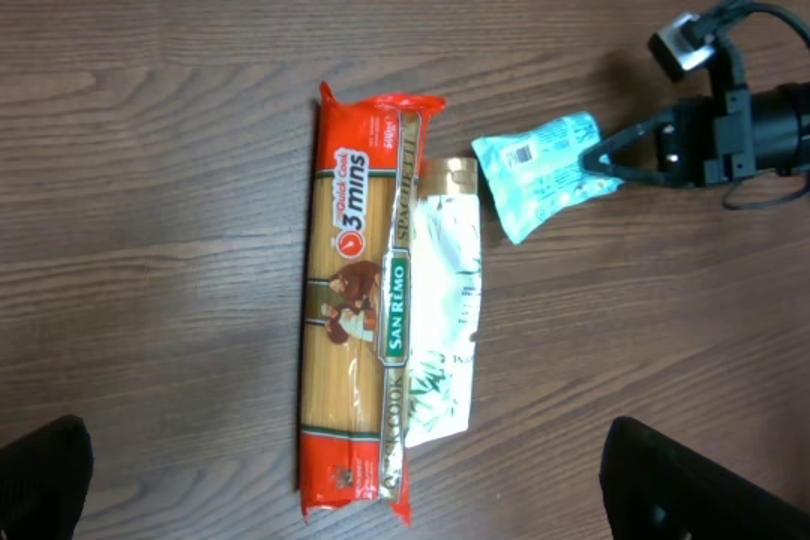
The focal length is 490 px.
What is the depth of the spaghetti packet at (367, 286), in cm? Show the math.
Physical size ~ 28.4 cm
Edge pixels: (350, 503), (383, 97)
Size in the image = sqrt((383 - 350)**2 + (503 - 97)**2) = 407 px
Distance from the camera = focal length * physical size / size in the image = 490 * 28.4 / 407 = 34.2 cm
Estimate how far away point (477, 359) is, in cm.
40.0
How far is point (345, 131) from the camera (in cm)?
33.7
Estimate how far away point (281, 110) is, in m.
0.361
